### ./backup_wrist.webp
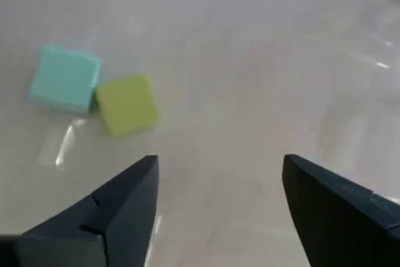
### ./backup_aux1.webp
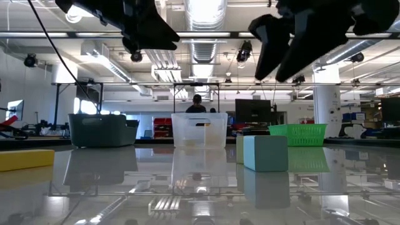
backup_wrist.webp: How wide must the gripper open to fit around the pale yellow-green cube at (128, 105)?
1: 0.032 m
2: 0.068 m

1

